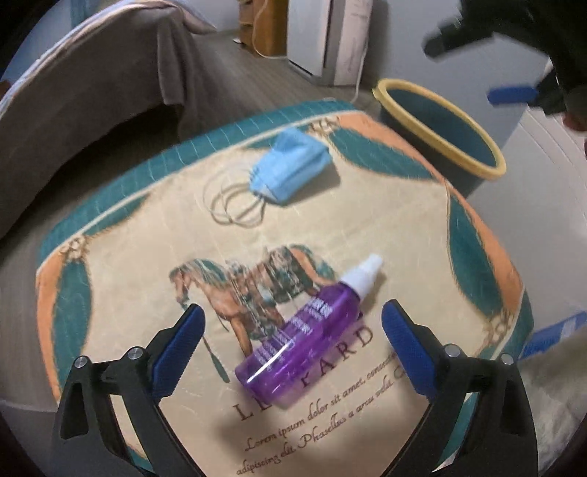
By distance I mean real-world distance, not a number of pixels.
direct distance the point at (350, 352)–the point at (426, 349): 8.3 cm
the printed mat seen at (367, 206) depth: 20.0 cm
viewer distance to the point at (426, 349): 6.7 cm
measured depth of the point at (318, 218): 19.3 cm
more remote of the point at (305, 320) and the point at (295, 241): the point at (295, 241)
